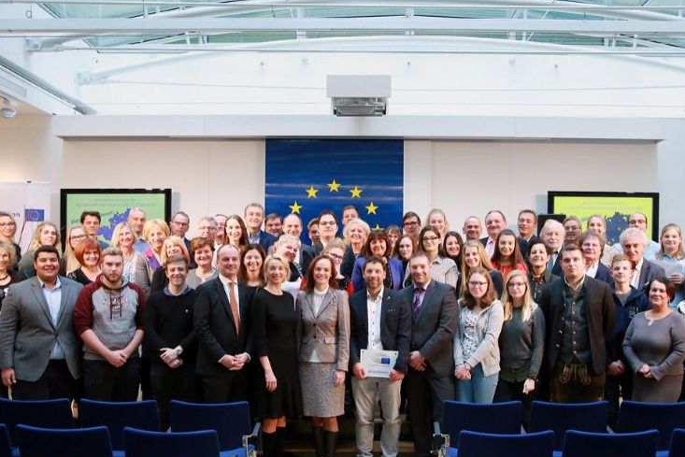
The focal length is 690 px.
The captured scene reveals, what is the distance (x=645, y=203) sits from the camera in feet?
30.8

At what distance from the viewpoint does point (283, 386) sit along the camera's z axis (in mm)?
5001

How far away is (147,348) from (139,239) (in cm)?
194

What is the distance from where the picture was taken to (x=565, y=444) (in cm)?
354

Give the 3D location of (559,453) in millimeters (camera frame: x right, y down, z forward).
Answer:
(1349, 1401, 4255)

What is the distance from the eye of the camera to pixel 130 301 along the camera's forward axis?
5.12 meters

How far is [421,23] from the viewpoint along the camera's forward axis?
23.9 ft

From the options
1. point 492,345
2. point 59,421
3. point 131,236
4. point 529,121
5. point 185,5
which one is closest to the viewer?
point 59,421

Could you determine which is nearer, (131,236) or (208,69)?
(131,236)

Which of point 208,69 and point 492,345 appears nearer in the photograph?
point 492,345

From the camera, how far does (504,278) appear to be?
557 cm

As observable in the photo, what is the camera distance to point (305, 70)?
11.8m

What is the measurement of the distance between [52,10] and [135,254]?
5.04 meters

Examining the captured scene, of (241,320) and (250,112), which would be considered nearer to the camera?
(241,320)

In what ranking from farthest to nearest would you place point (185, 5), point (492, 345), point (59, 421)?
1. point (185, 5)
2. point (492, 345)
3. point (59, 421)

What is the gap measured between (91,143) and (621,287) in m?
7.44

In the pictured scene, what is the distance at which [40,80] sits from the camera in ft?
30.9

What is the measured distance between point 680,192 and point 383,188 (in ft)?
14.7

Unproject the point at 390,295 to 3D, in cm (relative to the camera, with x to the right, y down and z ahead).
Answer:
(36, 50, 517)

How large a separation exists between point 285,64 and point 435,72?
101 inches

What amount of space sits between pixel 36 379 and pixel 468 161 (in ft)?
20.8

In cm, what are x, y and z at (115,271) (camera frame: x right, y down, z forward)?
(-162, 31, 500)

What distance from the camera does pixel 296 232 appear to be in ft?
22.3
